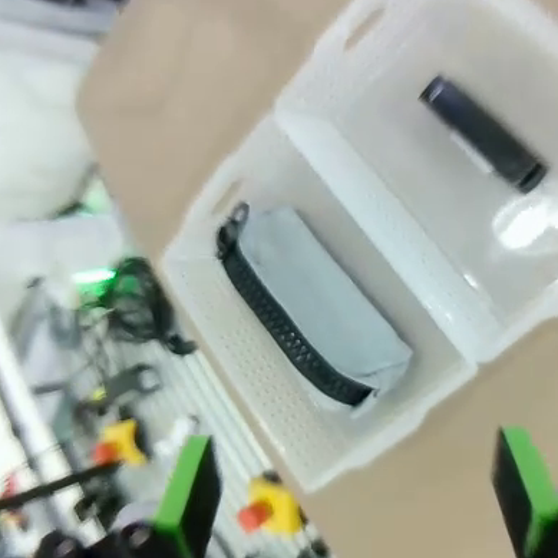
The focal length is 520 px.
To make space for a caption beside the grey pouch, away from the black stapler, should the image be padded on the left or right edge?
Answer:
Left
If the image were rotated 180 degrees, which side would the black stapler be on, left or right?
Answer:
Left
